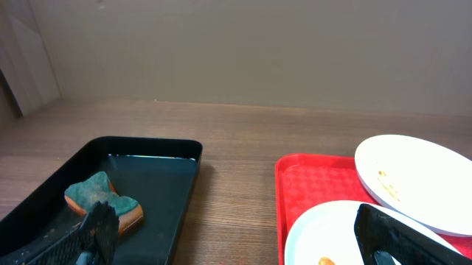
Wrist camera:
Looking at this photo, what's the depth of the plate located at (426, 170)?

37.2cm

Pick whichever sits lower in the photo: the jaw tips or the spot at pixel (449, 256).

the spot at pixel (449, 256)

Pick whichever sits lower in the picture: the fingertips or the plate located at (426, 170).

the fingertips

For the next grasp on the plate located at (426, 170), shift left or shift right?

right

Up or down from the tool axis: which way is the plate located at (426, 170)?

down

